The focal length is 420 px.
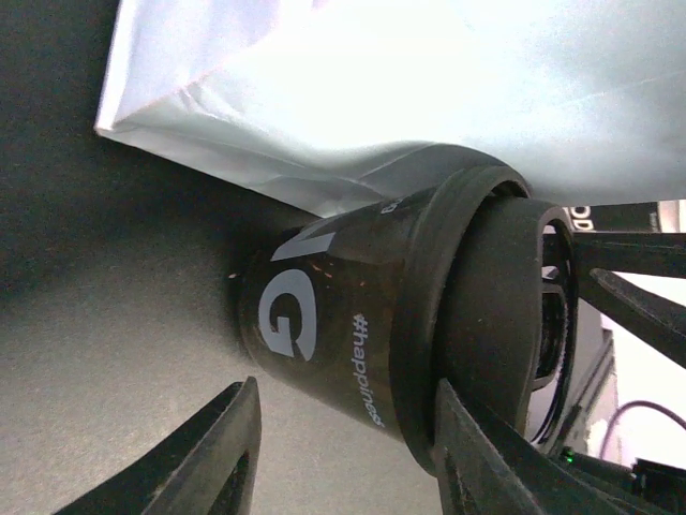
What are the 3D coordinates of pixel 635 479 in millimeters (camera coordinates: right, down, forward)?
(265, 199, 379)

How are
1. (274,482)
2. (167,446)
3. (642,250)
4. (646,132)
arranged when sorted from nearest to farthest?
(167,446)
(646,132)
(642,250)
(274,482)

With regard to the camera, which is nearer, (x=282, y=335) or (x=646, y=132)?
(x=646, y=132)

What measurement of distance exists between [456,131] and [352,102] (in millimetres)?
29

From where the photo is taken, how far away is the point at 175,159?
143mm

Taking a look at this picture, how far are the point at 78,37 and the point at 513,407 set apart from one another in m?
0.15

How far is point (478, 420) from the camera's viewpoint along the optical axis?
72mm

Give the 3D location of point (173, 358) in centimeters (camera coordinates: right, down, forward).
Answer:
(-6.0, 3.4, 14.7)

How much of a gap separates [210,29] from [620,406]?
32.31 inches

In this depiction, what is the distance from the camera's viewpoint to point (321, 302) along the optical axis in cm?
11.6

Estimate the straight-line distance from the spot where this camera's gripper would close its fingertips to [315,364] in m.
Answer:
0.03

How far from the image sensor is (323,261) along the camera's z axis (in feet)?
0.39

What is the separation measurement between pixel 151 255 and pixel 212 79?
2.80 inches

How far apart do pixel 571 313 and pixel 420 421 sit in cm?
7.4

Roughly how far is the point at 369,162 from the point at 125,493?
102 mm

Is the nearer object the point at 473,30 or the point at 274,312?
the point at 473,30

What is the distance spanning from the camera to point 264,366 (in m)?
0.15

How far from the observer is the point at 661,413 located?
0.65m

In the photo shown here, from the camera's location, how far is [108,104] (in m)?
0.12

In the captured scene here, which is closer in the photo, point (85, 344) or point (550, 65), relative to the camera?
point (550, 65)

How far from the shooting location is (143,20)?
4.64 inches

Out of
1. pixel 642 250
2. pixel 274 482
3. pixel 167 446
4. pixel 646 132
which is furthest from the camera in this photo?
pixel 274 482

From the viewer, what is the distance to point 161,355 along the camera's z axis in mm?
144

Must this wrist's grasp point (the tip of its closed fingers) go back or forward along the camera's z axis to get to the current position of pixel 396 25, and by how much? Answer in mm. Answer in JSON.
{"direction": "back", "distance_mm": 22}

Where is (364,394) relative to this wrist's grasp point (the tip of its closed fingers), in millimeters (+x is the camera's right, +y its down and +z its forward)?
(5, 0, 10)

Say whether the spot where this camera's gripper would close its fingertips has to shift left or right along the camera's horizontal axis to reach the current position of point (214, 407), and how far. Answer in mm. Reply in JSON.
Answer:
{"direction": "left", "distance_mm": 24}

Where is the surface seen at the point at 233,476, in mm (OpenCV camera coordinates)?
(-22, 42, 82)
